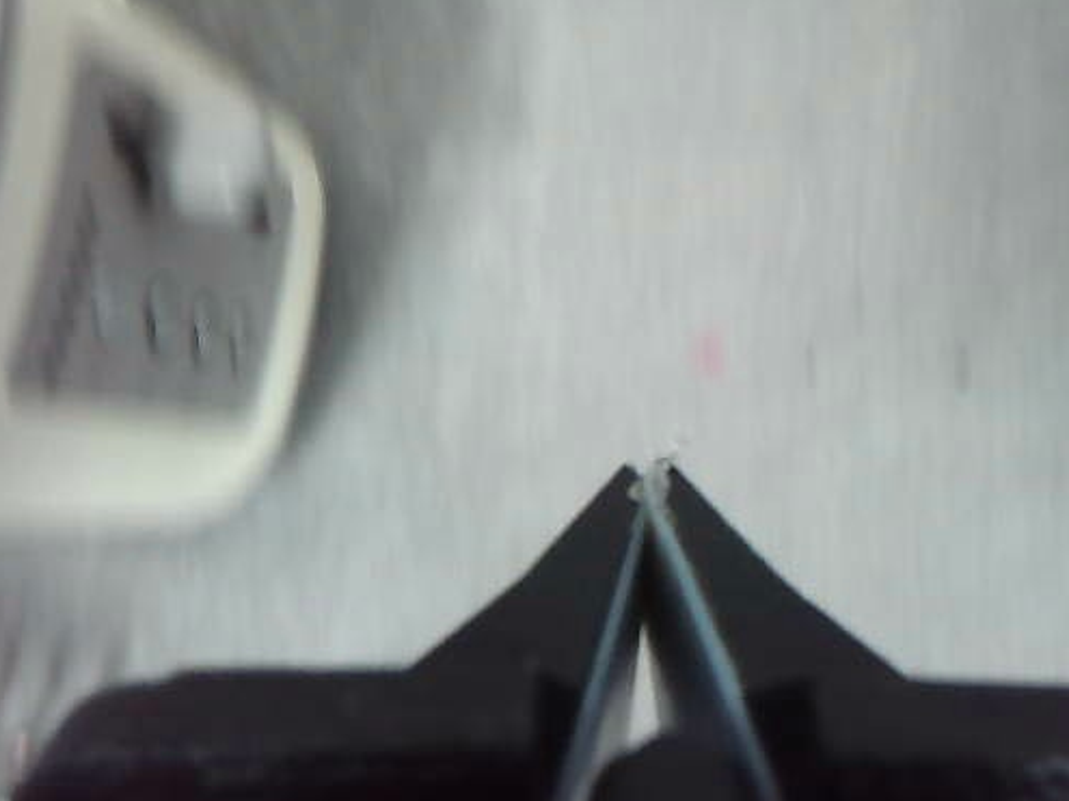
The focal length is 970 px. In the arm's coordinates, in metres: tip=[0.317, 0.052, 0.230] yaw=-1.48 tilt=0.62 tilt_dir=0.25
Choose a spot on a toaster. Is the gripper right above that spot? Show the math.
Toaster: pixel (137, 238)
Spot straight below the gripper: (724, 520)
Gap right in the picture ≈ -0.143 m
Gap up in the picture ≈ 0.065 m
Picture right, in the arm's axes = (cos(yaw), sin(yaw)) = (cos(-1.48), sin(-1.48)) = (0.091, -0.996)
Picture up, in the arm's axes = (-sin(yaw), cos(yaw)) = (0.996, 0.091)
Move = gap right × picture right + gap up × picture up = -0.143 × (0.091, -0.996) + 0.065 × (0.996, 0.091) = (0.052, 0.148) m
Goal = tip + move = (0.317, 0.052) + (0.052, 0.148) = (0.369, 0.200) m
Length of the move = √(0.052² + 0.148²) = 0.157 m
Lined up (within 0.02 m)? 0.157 ≥ 0.02, so no
